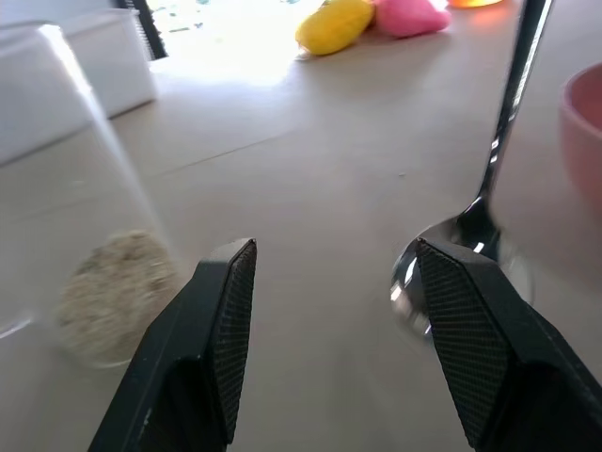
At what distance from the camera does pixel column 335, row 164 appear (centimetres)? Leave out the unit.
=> 24.3
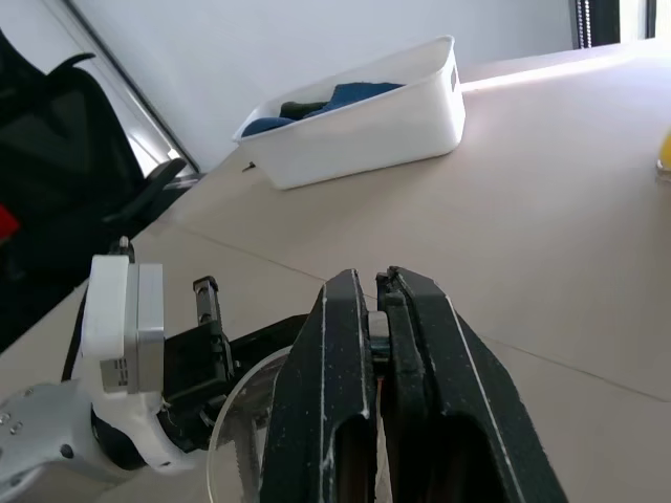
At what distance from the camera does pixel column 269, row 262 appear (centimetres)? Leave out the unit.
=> 41.6
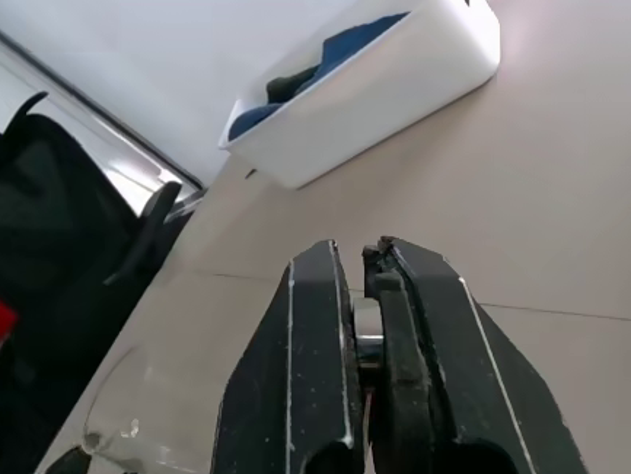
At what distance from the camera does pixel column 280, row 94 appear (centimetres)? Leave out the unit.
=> 52.8
